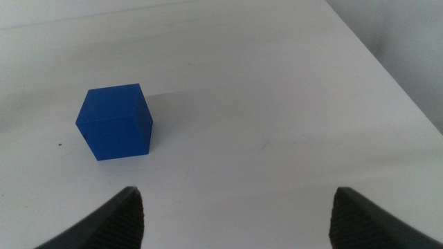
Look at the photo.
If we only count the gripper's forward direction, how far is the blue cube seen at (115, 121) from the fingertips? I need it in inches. Around 6.2 in to go.
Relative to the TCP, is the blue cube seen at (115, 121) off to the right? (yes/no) No
